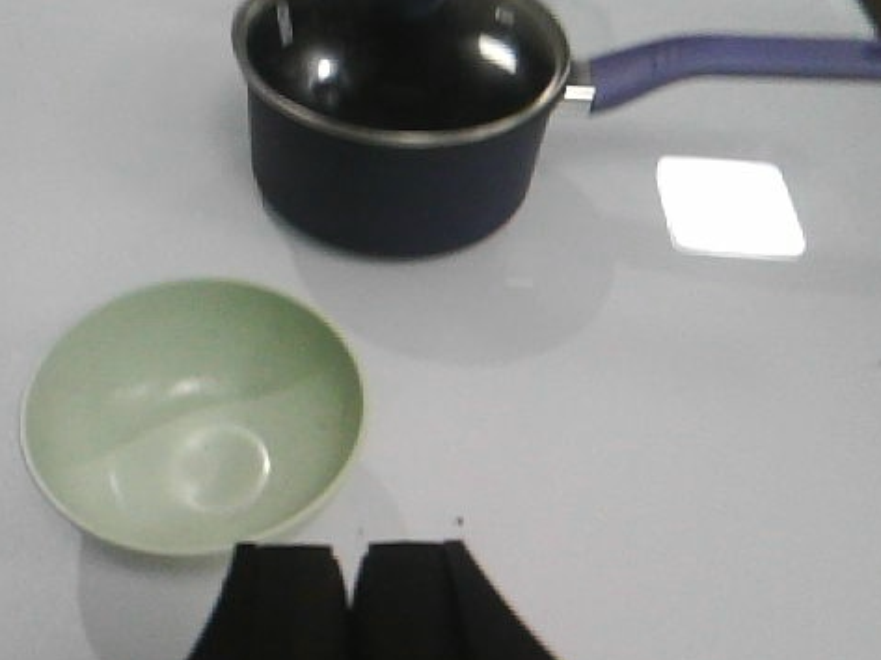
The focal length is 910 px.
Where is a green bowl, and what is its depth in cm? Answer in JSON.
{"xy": [192, 422], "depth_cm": 42.7}
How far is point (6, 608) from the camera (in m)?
0.365
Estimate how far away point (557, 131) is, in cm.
57.3
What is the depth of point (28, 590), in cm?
37.0
